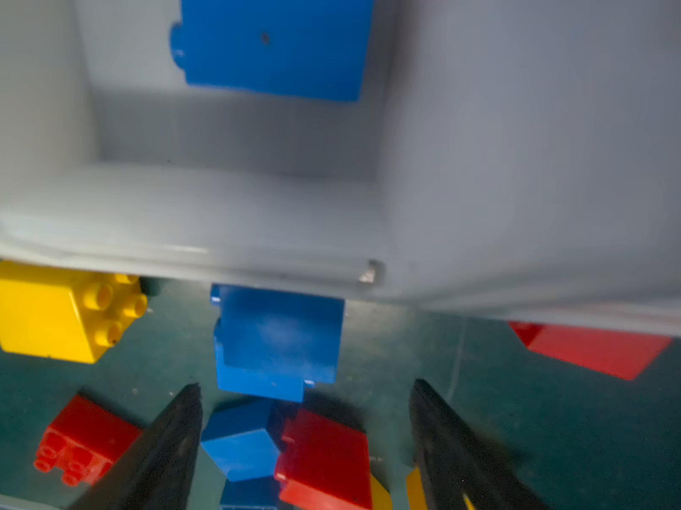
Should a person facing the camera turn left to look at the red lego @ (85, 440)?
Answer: No
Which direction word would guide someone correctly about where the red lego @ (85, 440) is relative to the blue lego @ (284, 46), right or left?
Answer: Left
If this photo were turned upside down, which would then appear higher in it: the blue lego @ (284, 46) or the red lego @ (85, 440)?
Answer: The red lego
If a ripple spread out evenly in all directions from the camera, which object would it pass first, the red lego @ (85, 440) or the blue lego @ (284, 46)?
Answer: The blue lego
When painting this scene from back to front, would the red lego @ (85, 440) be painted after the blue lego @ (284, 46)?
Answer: No
